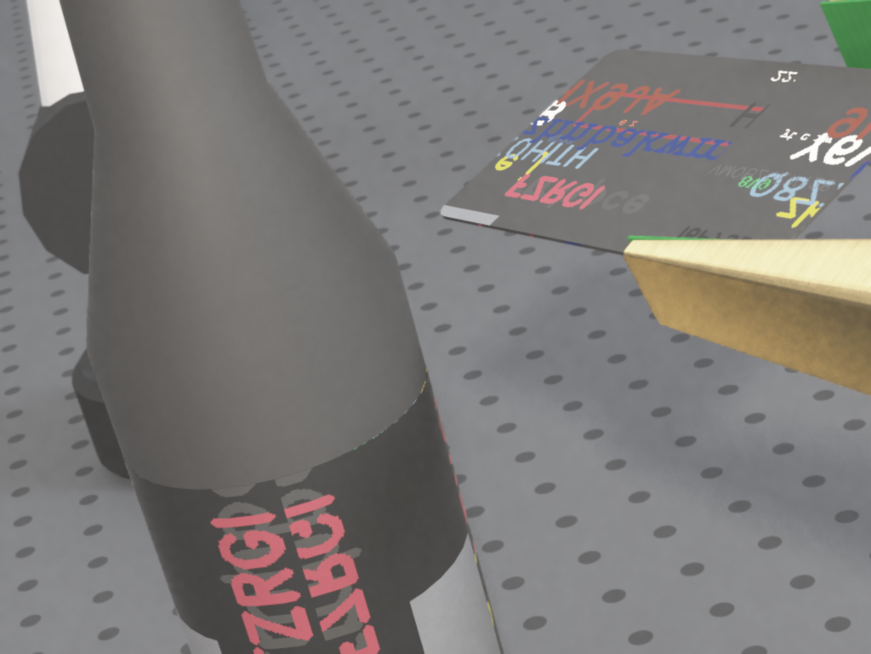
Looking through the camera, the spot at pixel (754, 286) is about 300 mm away.
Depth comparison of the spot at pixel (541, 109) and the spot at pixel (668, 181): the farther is the spot at pixel (541, 109).
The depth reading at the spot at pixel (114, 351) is 353 mm.
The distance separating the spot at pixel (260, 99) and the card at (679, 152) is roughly 76 mm.
